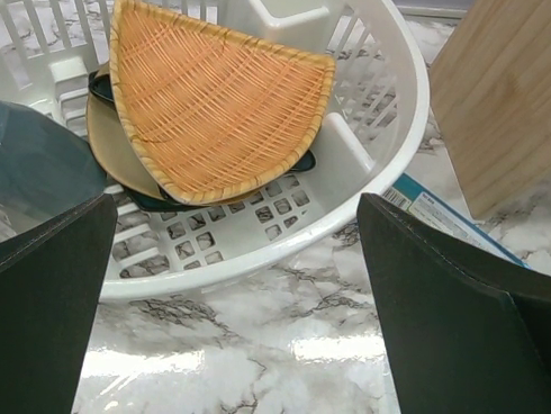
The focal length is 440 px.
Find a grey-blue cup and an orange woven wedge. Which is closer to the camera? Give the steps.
Grey-blue cup: at (18, 158), depth: about 31.9 cm
Orange woven wedge: at (220, 105), depth: about 43.9 cm
Comparison: 31.9 < 43.9
Closer to the camera: grey-blue cup
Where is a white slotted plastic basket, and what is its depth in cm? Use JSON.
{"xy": [8, 30], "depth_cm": 41.0}
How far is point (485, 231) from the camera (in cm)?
47.9
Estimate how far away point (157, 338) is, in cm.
38.7
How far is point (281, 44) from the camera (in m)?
0.472
